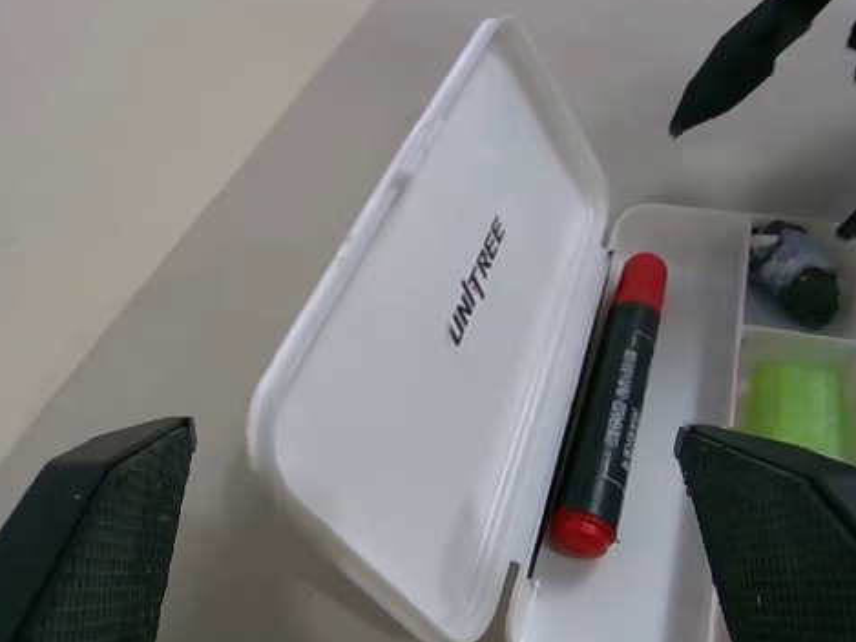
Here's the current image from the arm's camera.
Q1. What's the z-distance of the lid near (x=413, y=341) from the camera (cm)?
A1. Roughly 18.0 cm

Q2. Tell me the width of the red marker near (x=586, y=507) in the real world. Use cm.
A2. Roughly 1.6 cm

Q3. Let me know the depth of the red marker near (x=586, y=507). Use cm.
A3. Roughly 20.3 cm

